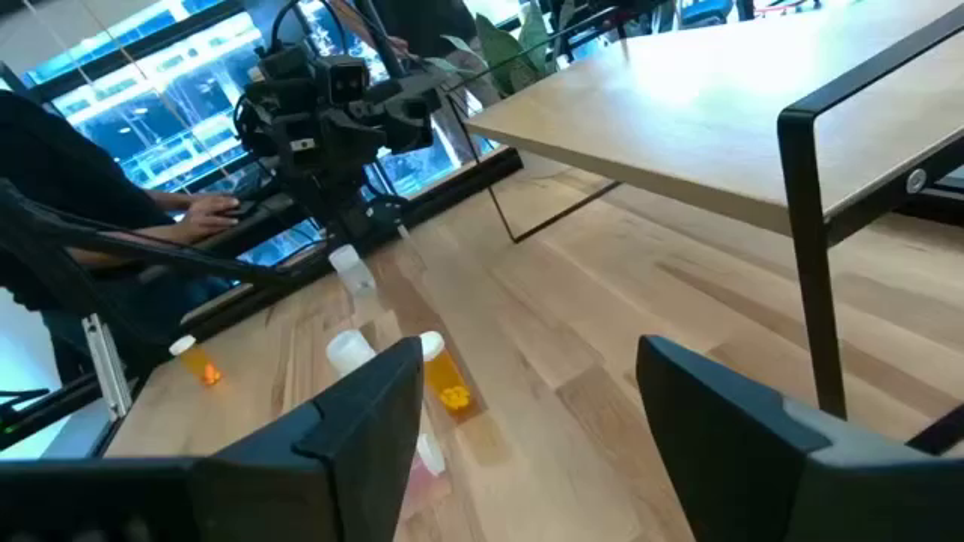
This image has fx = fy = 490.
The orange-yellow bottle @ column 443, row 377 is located 24.3 cm from the end effector's fingertips.
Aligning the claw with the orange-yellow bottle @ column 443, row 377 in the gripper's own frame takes 4.5 cm to the left and 13.3 cm down.
